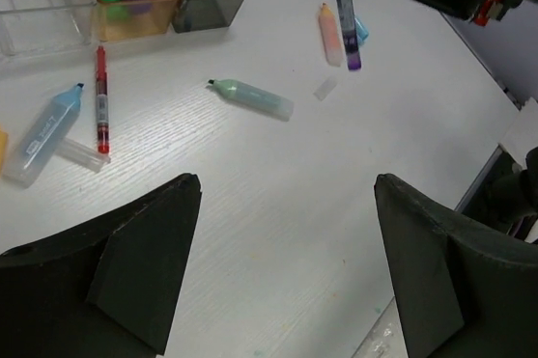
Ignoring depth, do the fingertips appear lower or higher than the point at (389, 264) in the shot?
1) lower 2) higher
2

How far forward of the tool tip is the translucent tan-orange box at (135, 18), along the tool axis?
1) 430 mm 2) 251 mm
2

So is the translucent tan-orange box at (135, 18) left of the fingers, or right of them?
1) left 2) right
1

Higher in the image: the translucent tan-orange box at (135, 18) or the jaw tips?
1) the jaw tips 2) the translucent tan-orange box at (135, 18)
2

